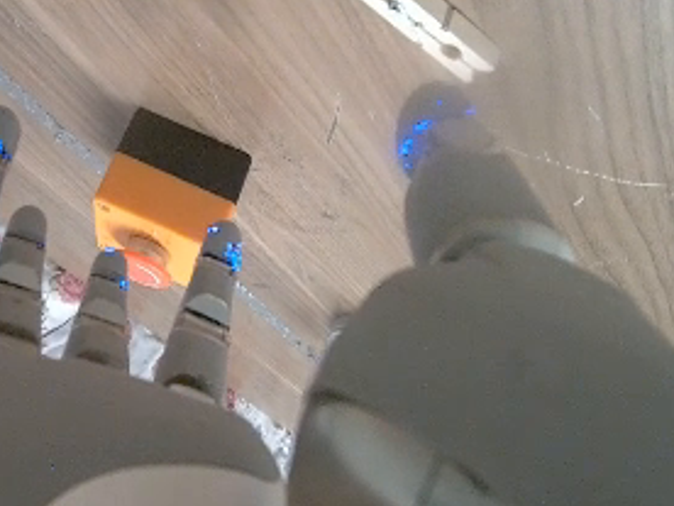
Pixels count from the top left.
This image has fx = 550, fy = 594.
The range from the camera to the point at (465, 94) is 0.25 meters.
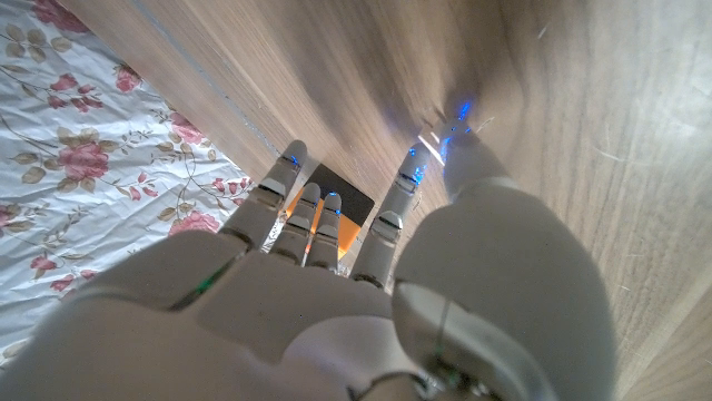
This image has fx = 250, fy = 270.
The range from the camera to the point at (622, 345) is 0.22 meters.
